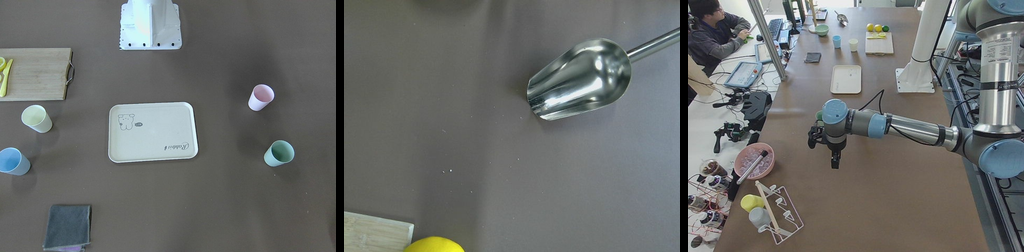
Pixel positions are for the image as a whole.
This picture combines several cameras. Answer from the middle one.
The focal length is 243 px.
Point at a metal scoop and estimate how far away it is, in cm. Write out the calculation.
Pixel: (580, 87)
Edge pixels: (592, 39), (619, 97)
Apparent size = sqrt((619 - 592)**2 + (97 - 39)**2) = 64 px
Physical size ~ 9.2 cm
Depth = focal length * physical size / apparent size = 243 * 9.2 / 64 = 34.9 cm
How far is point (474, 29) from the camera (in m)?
0.385
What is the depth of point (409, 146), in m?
0.368
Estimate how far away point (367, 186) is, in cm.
36.2
